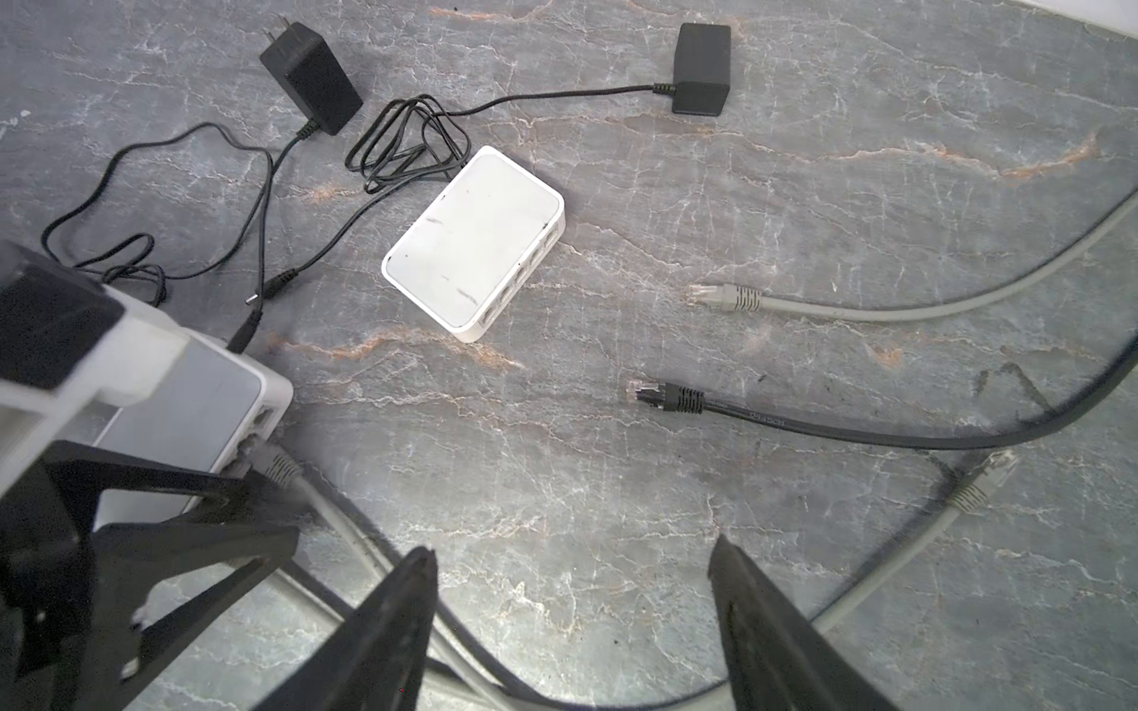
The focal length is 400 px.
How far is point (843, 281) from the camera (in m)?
0.252
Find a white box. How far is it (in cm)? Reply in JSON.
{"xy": [464, 258], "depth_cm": 23.9}
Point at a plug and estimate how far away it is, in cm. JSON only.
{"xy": [298, 57], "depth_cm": 24.7}
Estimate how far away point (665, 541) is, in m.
0.216
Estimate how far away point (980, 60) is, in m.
0.292
